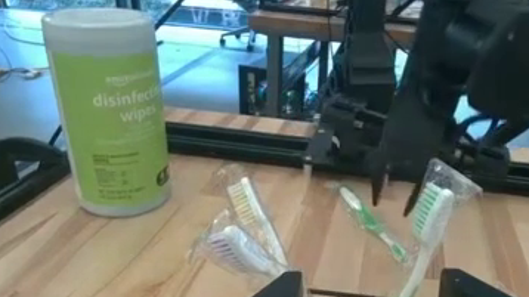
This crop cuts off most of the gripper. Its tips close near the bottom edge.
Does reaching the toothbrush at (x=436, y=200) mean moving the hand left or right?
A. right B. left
A

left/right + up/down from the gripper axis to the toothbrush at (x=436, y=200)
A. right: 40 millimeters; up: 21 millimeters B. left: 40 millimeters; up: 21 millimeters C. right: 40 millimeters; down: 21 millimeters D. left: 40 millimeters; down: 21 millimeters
C

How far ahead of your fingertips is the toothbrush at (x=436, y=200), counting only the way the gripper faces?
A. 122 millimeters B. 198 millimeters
A

